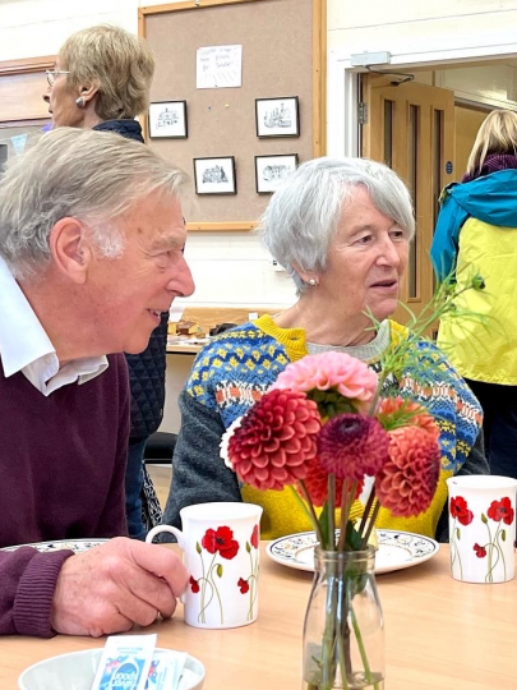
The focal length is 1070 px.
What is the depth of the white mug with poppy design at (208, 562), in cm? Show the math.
Edge pixels: (204, 503), (203, 628)
Real size ≈ 14.0 cm
Apparent size = √((204 − 203)² + (628 − 503)²) = 125 px
Depth = focal length × real size / apparent size = 1070 × 14.0 / 125 = 119.8 cm
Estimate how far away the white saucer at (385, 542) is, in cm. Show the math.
Edge pixels: (265, 550), (438, 550)
Real size ≈ 24.0 cm
Apparent size = 438 − 265 = 173 px
Depth = focal length × real size / apparent size = 1070 × 24.0 / 173 = 148.4 cm
